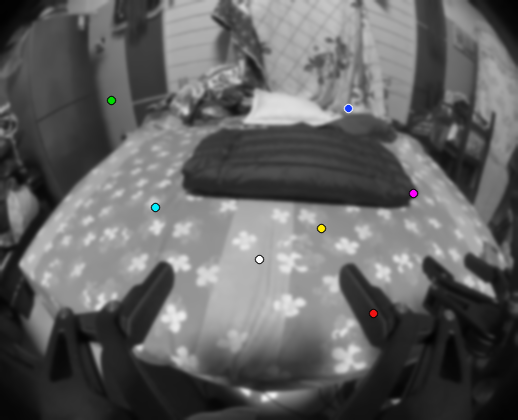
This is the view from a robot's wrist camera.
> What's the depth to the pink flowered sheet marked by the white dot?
30.9 centimetres
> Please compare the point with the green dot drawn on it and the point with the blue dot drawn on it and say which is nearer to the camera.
the point with the blue dot drawn on it
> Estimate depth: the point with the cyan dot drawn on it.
40.6 centimetres
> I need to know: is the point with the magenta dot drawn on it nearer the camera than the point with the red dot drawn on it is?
no
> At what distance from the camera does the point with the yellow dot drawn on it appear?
35.5 centimetres
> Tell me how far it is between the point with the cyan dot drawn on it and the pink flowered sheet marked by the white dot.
26.3 centimetres
